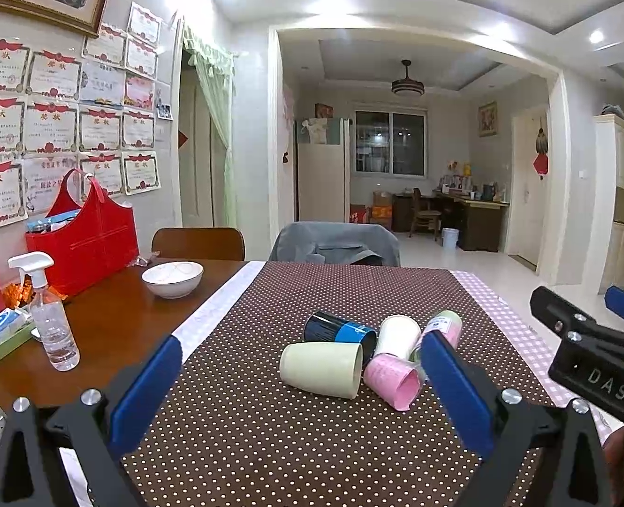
* **d(pixel (170, 204), pixel (89, 203)) (centimetres):** 84
* **pixel (72, 357) depth (centimetres):** 36
* **straight-line distance pixel (230, 9) to pixel (72, 357) (centimetres):** 276
* **pixel (433, 62) / pixel (422, 198) distance (centimetres):** 227
* **pixel (170, 204) camera range (centimetres):** 150
